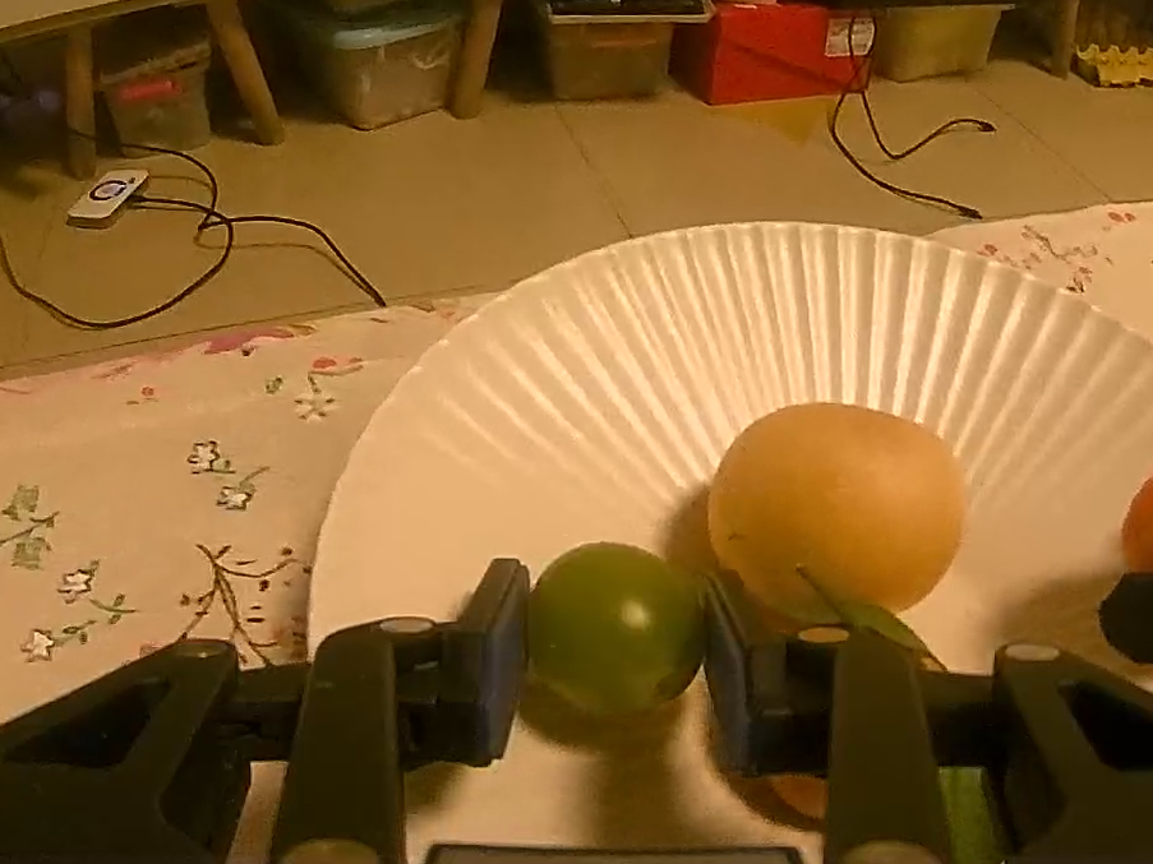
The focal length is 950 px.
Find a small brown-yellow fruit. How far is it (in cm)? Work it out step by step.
Pixel: (844, 502)
Edge pixels: (836, 405), (836, 595)
Span in the image = 595 − 405 = 190 px
Real span ≈ 3.6 cm
Distance from the camera = focal length × real span ÷ span in the image = 950 × 3.6 ÷ 190 = 18.0 cm
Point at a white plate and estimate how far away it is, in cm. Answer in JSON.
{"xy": [581, 410], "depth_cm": 21.0}
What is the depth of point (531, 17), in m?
1.055
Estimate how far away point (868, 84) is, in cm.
118.0
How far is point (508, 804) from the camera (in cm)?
14.0
